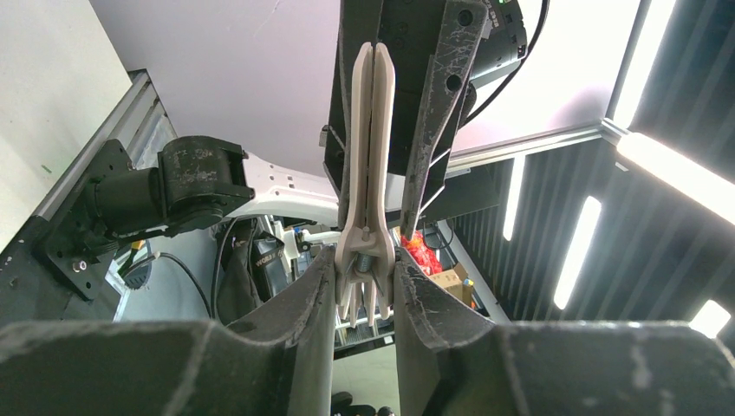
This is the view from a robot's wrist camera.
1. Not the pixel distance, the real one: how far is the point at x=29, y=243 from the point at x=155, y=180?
0.112 m
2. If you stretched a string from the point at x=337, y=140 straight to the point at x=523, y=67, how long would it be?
0.646 m
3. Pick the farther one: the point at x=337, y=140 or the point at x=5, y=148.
the point at x=5, y=148
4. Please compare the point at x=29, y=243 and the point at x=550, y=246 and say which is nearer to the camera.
the point at x=29, y=243
